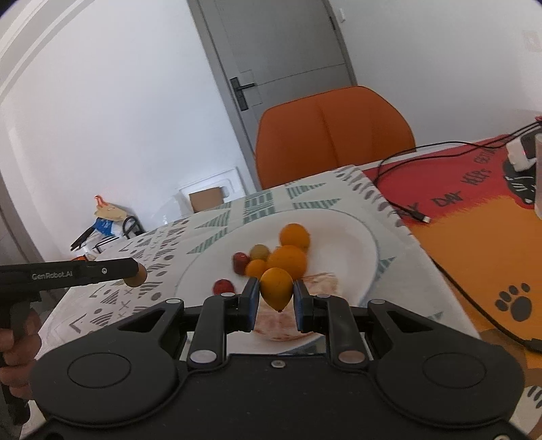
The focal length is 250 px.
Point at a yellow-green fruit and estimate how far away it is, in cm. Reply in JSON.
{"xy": [260, 251], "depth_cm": 28.5}
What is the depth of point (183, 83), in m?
1.408
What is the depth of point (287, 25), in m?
1.262
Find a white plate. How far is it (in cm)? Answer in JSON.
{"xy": [343, 246], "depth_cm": 24.9}
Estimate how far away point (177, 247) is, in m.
0.423
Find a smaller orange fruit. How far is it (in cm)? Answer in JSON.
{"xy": [292, 234], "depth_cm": 27.1}
